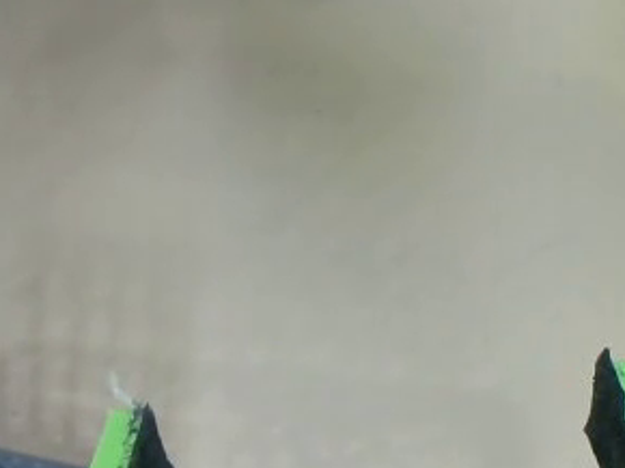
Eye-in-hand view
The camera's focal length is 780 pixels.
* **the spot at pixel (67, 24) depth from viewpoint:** 30.9 centimeters
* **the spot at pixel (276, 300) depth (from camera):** 31.0 centimeters
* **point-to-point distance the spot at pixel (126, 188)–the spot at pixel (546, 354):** 18.3 centimeters
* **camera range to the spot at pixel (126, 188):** 31.1 centimeters
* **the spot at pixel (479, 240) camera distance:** 30.6 centimeters
